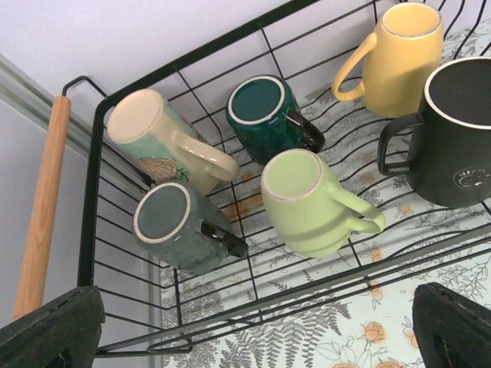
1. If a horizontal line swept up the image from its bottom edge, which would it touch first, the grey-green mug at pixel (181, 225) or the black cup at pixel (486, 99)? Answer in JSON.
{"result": "the grey-green mug"}
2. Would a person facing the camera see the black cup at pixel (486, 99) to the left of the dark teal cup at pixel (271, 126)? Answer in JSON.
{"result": "yes"}
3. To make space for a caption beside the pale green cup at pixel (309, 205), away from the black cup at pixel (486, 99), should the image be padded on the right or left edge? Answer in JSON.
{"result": "left"}
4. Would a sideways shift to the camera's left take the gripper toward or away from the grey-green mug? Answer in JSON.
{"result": "toward"}
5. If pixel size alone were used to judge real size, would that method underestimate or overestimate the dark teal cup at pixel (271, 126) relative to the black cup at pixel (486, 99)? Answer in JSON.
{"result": "underestimate"}
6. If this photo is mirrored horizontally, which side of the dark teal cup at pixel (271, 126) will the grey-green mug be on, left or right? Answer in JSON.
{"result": "right"}
